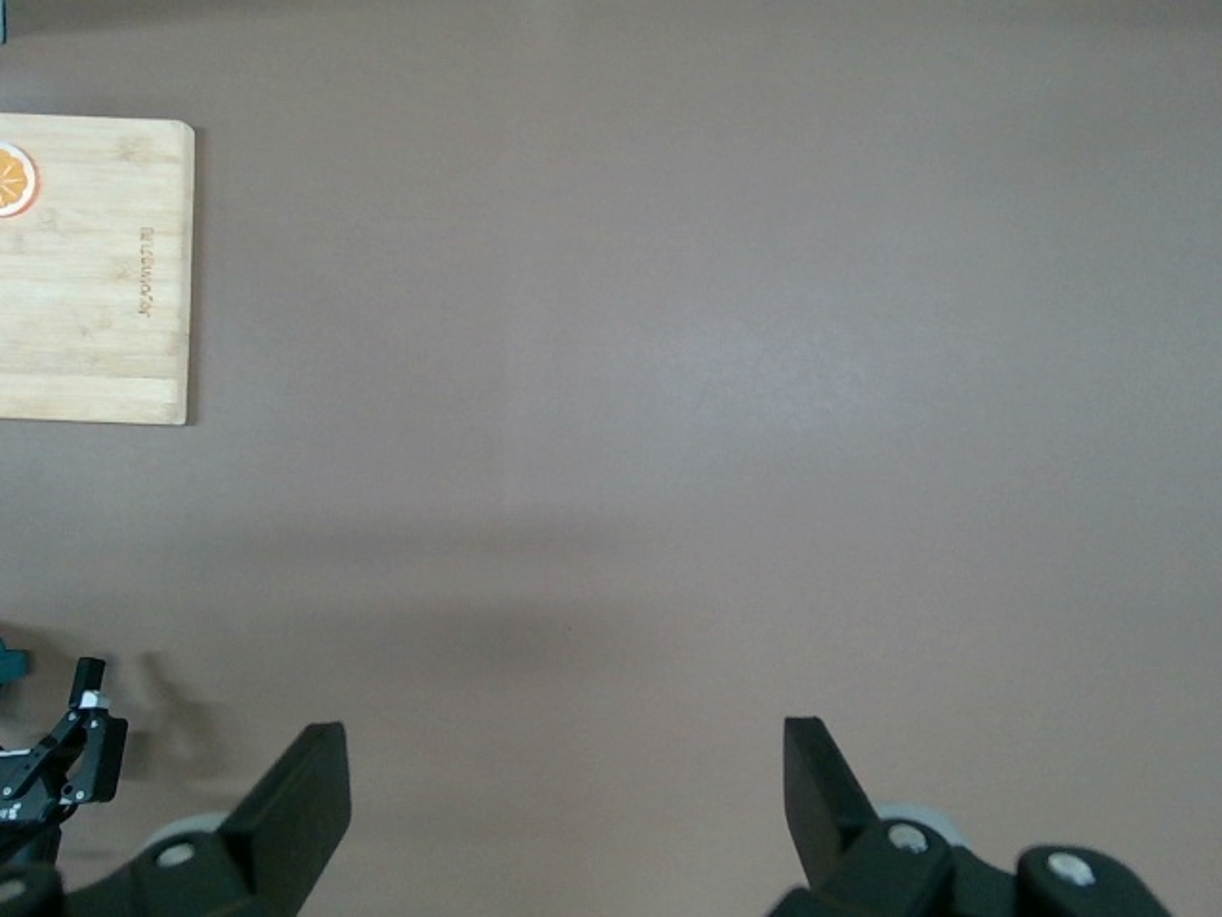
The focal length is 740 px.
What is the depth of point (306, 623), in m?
0.601
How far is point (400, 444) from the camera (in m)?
0.596
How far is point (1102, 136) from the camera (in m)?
0.575
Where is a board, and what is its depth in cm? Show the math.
Location: (96, 190)
Opposite edges: (89, 422), (98, 120)
Size in the image = √((98 − 89)² + (422 − 120)²) = 302 px
Real size ≈ 23.8 cm
Depth = focal length × real size ÷ size in the image = 740 × 23.8 ÷ 302 = 58.3 cm
